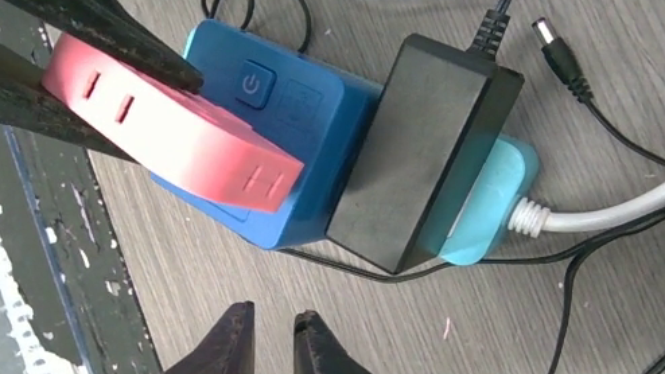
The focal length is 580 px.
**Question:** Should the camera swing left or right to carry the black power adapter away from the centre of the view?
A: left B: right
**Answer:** A

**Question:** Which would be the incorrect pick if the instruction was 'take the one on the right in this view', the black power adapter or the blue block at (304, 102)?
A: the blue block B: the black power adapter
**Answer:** A

